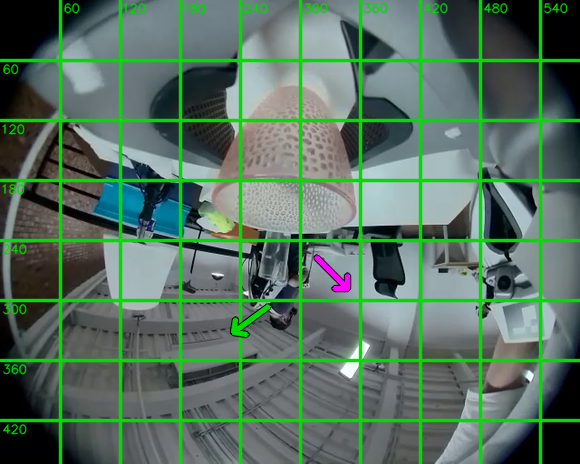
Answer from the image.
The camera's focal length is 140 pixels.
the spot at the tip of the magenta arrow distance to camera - 3.40 m
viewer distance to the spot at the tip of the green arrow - 3.02 m
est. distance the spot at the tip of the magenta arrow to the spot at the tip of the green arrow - 3.26 m
